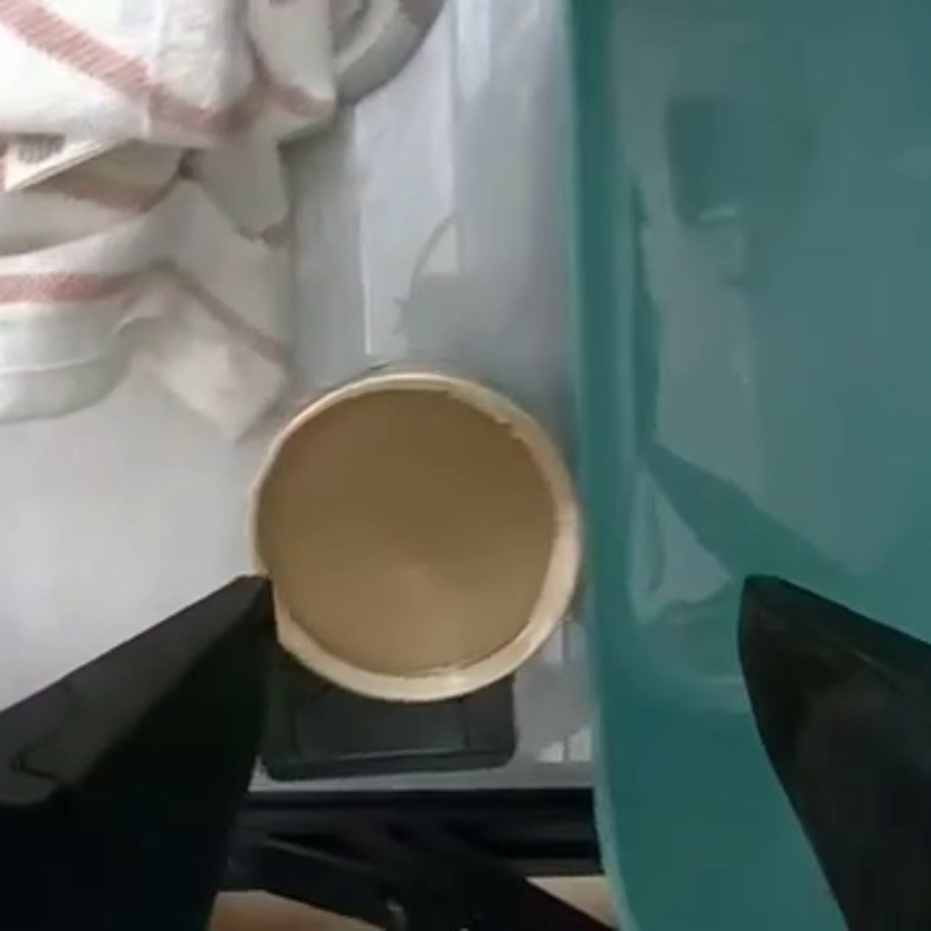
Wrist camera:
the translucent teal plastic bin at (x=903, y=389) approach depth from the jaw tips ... 138 mm
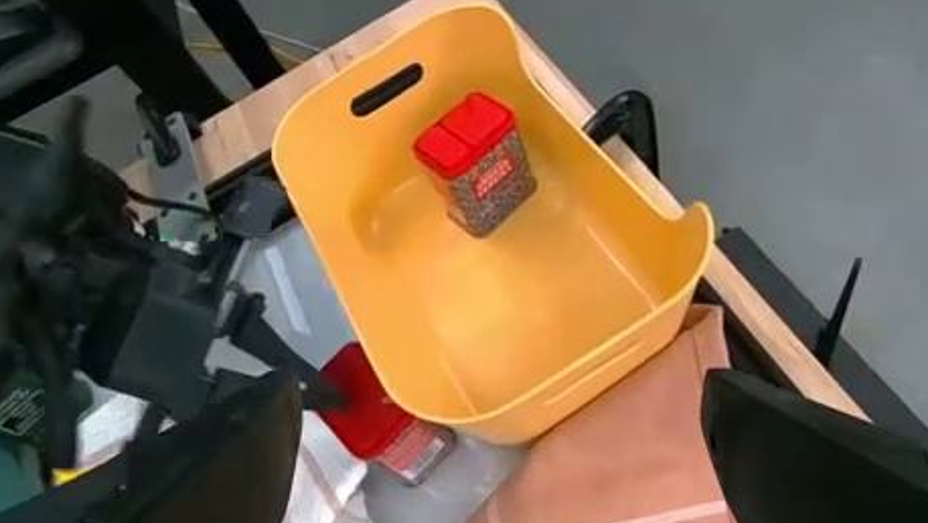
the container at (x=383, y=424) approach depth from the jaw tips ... 220 mm
